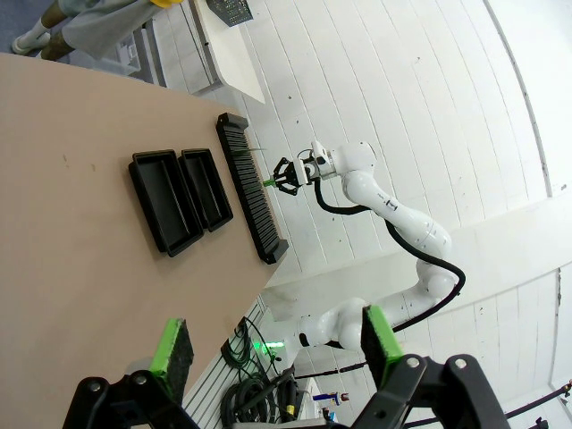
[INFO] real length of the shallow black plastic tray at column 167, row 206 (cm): 19
